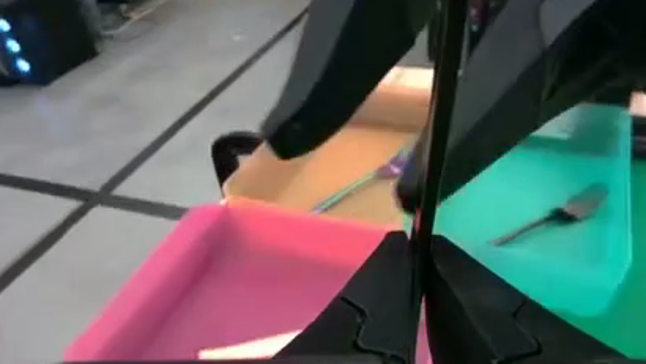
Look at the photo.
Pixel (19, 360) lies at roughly 1547 millimeters from the camera.
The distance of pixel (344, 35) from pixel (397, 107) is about 589 millimeters.
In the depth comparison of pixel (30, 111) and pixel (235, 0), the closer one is pixel (30, 111).
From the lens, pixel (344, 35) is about 103 millimeters away.
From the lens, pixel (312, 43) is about 105 millimeters away.
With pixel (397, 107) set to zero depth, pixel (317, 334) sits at -615 millimeters.
